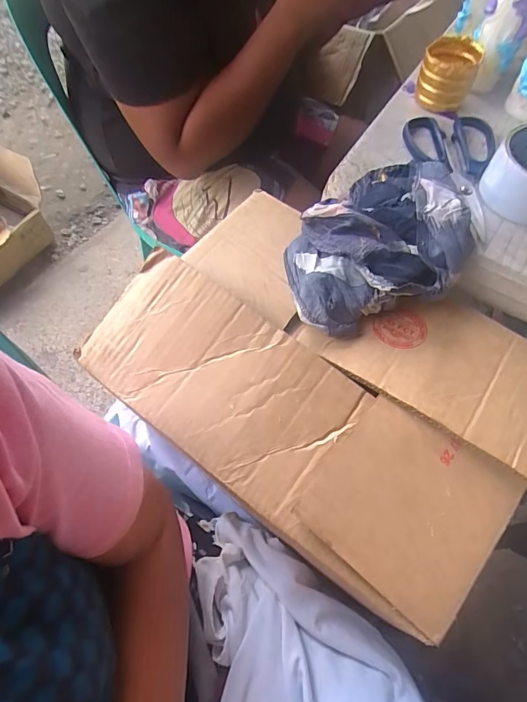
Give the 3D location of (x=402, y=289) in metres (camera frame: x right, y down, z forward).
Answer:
(0.116, -0.051, 0.348)

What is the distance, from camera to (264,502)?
32.0 centimetres

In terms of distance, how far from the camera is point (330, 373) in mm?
355

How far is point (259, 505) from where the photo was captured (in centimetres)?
31.9

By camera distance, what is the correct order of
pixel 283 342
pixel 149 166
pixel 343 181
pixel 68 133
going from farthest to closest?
1. pixel 68 133
2. pixel 149 166
3. pixel 343 181
4. pixel 283 342

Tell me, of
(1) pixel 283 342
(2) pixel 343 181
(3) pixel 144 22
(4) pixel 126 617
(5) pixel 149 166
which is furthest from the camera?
(5) pixel 149 166

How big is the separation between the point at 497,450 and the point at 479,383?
5.9cm

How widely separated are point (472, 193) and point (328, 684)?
0.45 m

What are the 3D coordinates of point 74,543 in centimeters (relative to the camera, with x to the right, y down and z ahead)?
(-10.2, 10.4, 22.5)

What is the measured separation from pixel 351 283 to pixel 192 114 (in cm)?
30.9

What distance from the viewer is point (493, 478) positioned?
1.064 feet

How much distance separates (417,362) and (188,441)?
0.20 meters

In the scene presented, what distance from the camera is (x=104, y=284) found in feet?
4.36

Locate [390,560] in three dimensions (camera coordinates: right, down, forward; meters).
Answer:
(0.089, 0.147, 0.294)

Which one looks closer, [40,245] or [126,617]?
[126,617]

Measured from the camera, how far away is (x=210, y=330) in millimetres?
363

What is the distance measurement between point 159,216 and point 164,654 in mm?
627

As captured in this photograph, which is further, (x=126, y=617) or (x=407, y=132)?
(x=407, y=132)

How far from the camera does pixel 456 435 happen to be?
1.069 feet

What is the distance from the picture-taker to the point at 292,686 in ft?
1.06

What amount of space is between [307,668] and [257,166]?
0.67 meters

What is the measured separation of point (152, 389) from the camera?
1.177ft

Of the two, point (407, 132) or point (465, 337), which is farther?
point (407, 132)
